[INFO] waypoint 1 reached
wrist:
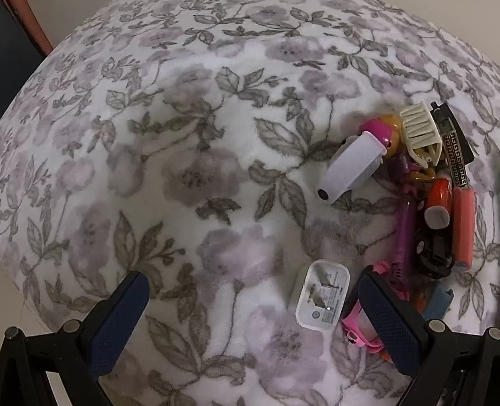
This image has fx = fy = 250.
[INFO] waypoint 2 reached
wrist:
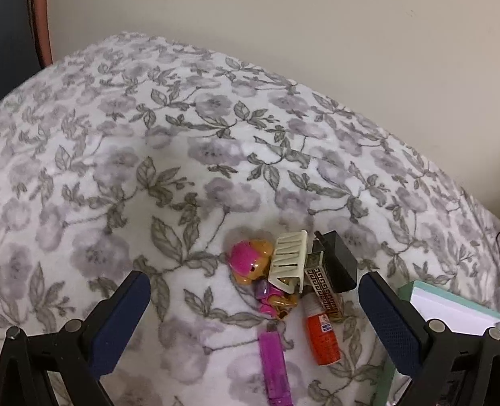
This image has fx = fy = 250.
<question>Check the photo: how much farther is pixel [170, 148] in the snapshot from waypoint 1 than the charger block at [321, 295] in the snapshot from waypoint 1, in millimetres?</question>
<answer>Approx. 88mm</answer>
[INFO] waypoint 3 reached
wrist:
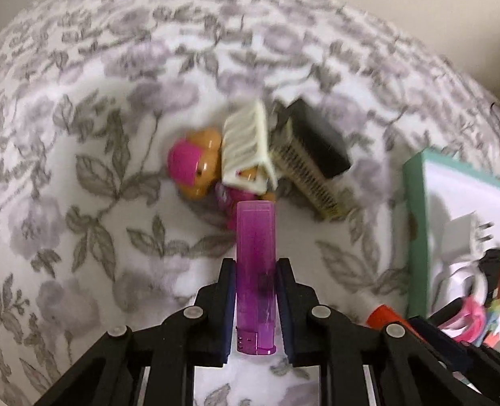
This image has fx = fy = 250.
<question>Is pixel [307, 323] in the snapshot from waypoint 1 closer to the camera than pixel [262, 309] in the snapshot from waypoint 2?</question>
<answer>Yes</answer>
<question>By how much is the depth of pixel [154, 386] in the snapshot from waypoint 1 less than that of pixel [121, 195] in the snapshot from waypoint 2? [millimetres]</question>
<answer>112mm</answer>
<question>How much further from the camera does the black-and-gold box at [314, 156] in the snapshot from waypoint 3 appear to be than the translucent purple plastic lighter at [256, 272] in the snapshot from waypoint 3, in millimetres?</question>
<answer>Approx. 46mm</answer>
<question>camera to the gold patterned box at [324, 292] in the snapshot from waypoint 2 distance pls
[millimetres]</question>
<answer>Approx. 202mm</answer>
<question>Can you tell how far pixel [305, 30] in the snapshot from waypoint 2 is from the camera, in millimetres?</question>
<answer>Approx. 399mm</answer>
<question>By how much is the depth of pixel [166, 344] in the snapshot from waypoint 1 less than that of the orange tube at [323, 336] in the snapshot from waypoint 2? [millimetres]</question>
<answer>33mm</answer>
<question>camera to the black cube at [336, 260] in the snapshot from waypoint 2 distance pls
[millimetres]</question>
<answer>Approx. 208mm</answer>
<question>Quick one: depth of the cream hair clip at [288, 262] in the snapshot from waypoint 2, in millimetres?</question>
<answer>Approx. 204mm</answer>
